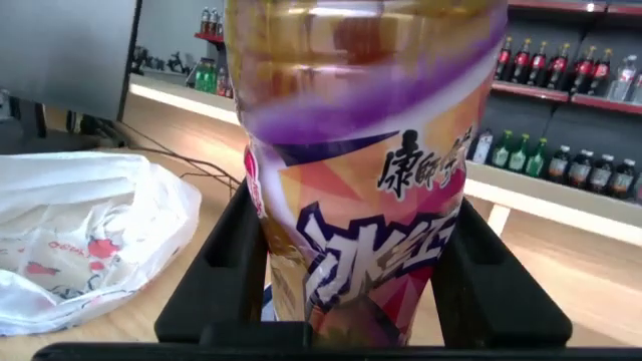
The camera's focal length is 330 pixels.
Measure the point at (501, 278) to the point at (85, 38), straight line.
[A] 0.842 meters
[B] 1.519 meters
[A] 0.842 meters
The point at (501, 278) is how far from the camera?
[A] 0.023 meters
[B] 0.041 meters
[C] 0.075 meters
[C] 0.075 meters
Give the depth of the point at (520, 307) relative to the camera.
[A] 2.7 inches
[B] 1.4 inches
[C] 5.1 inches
[A] 2.7 inches
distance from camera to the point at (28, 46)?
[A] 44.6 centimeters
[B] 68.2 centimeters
[B] 68.2 centimeters
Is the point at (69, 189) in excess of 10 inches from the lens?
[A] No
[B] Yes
[B] Yes
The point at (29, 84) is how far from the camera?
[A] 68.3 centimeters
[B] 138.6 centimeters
[A] 68.3 centimeters
